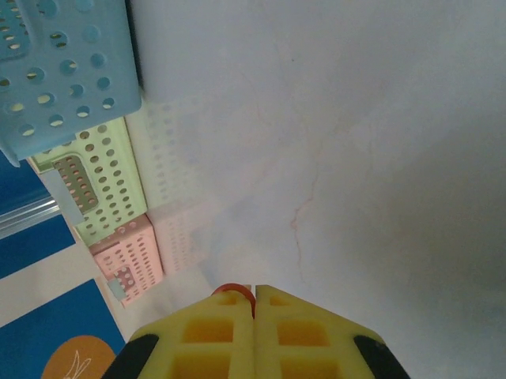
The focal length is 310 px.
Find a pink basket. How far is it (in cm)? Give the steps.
Position in the image: (127, 257)
Opposite edges: (106, 276), (156, 245)
Size in the image = √((156 − 106)² + (276 − 245)²) = 59 px
Physical size ≈ 7.8 cm
Distance = focal length × physical size / size in the image = 310 × 7.8 / 59 = 41.0 cm
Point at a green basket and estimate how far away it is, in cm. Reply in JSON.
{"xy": [96, 166], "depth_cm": 29.4}
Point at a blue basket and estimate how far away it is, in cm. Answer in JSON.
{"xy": [69, 78], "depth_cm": 16.3}
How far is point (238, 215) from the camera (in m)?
0.17
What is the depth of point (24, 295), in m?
0.76
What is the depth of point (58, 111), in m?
0.17
